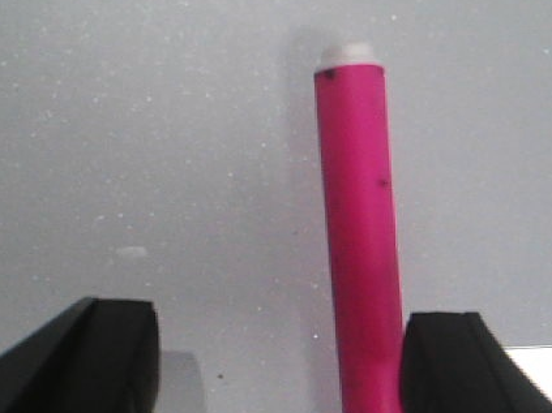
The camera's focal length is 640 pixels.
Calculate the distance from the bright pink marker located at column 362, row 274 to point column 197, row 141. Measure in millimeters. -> 49 mm.
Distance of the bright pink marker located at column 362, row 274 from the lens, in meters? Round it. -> 0.14 m.
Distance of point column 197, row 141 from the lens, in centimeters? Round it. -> 15 cm.
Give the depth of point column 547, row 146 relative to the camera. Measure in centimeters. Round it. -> 15 cm.
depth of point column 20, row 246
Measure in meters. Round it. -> 0.15 m.
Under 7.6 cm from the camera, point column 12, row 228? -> Nope.
